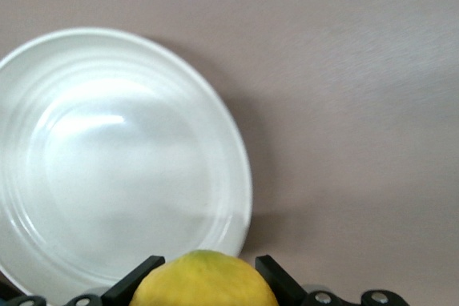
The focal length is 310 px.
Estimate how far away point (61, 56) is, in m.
0.199
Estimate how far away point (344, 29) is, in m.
0.189
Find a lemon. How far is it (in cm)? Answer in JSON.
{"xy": [207, 295], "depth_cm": 10.6}
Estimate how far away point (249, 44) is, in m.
0.198
